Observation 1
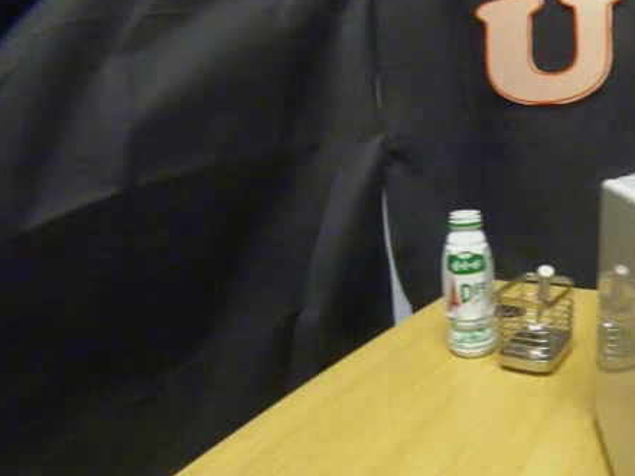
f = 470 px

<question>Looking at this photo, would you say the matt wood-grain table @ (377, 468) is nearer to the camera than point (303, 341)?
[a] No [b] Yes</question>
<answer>b</answer>
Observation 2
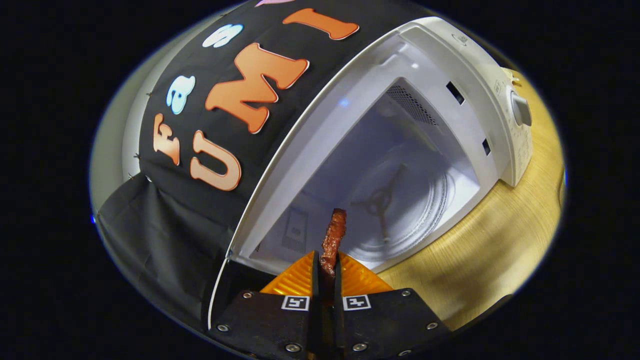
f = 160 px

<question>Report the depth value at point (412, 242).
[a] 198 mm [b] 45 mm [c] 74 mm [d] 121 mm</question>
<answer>a</answer>
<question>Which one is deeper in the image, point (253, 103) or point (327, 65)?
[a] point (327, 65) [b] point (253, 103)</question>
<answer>b</answer>
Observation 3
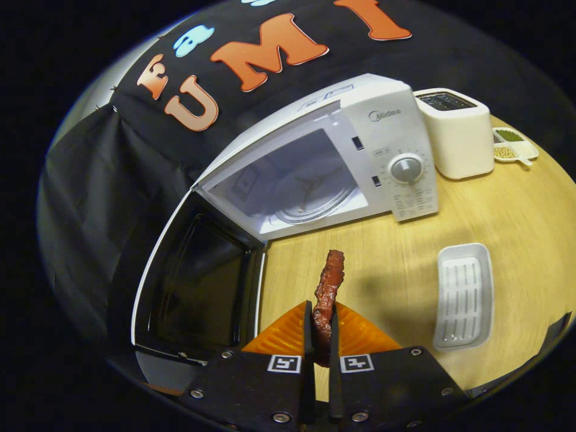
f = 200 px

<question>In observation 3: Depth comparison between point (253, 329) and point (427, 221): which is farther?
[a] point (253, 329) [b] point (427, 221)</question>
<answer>a</answer>
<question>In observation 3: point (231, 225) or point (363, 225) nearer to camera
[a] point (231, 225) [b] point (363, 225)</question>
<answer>b</answer>
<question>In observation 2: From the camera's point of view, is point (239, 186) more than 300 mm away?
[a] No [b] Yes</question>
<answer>b</answer>
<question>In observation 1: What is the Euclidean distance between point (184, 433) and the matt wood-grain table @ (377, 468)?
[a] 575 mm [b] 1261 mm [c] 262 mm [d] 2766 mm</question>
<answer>a</answer>
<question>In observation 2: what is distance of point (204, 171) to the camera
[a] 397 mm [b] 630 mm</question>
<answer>b</answer>
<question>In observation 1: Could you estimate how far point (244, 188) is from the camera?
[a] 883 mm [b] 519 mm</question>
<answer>a</answer>
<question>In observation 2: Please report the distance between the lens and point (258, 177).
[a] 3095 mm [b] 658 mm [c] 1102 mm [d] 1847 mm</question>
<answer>b</answer>
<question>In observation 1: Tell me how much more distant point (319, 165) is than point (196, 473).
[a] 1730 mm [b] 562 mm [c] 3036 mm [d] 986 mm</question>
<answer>b</answer>
